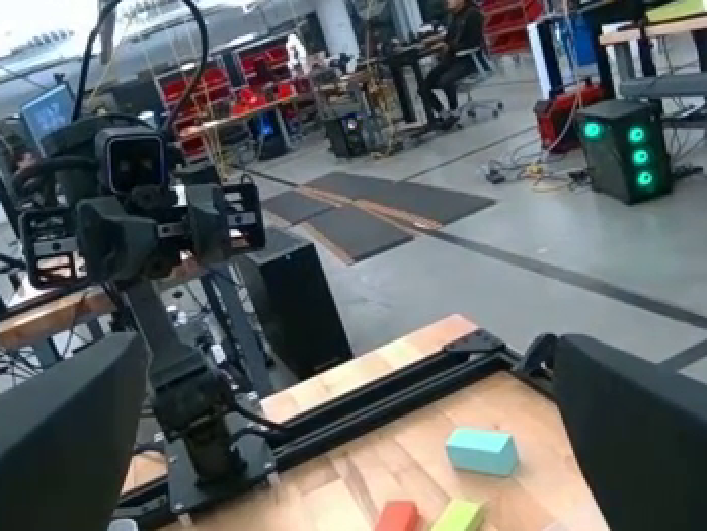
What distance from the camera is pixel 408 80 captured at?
20.019 feet

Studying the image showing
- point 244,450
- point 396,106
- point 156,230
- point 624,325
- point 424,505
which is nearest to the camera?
point 156,230

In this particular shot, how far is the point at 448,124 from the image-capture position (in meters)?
6.498

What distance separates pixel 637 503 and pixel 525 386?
71.0 cm

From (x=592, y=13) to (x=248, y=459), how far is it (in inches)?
161.48

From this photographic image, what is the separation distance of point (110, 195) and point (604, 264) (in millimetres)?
2851

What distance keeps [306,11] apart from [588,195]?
304.1 centimetres

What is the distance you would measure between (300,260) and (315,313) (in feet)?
0.764

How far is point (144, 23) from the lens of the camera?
4910 millimetres

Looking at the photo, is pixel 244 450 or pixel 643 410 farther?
pixel 244 450

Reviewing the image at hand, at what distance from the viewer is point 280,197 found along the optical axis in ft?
19.185

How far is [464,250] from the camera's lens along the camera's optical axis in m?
3.706

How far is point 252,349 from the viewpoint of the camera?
2.335 metres

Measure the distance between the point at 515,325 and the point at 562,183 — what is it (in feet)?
6.164

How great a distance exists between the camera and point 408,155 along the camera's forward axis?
6.223m

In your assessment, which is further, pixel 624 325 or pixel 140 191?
pixel 624 325

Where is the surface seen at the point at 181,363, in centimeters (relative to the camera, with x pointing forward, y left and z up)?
(71.7, 19.5, -11.0)

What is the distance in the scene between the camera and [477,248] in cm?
368.9

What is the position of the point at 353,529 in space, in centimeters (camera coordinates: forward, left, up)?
(63.1, 0.2, -25.4)

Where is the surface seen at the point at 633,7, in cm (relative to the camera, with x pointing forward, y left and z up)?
(374.3, -156.7, 146.0)

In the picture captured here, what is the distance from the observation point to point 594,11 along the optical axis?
4.045 m

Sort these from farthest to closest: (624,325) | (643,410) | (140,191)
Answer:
1. (624,325)
2. (140,191)
3. (643,410)

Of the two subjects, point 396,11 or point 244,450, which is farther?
point 396,11
